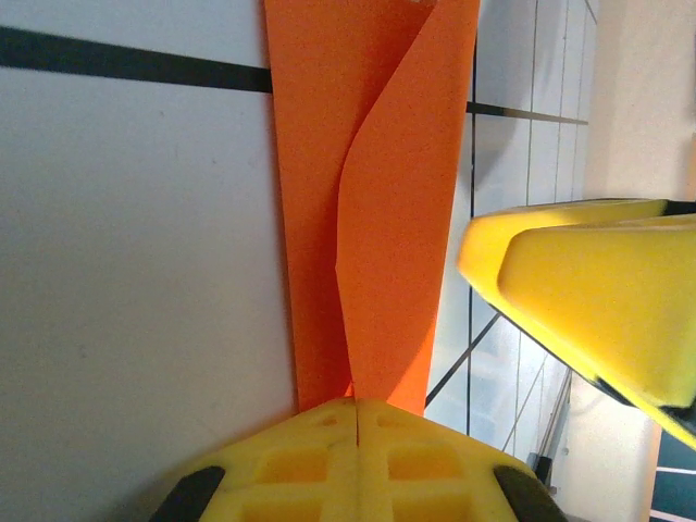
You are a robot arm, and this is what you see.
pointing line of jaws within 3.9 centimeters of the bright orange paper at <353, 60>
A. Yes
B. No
B
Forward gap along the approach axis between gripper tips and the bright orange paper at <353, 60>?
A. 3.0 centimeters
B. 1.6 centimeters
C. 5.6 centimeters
A
